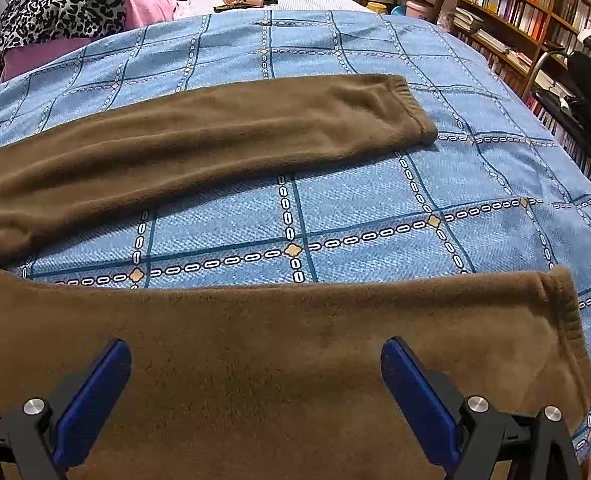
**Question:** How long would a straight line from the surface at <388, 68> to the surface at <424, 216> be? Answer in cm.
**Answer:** It comes to 32.9cm.

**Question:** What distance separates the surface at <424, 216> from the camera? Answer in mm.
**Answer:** It's about 270mm away.

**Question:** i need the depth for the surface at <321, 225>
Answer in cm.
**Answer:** Estimated at 26.7cm.

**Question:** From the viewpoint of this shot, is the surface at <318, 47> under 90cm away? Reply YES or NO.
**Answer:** YES.

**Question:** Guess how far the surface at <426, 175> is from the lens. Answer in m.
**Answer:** Looks like 0.309m.

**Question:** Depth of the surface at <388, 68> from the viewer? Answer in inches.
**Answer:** The camera is 17.8in from the surface at <388, 68>.

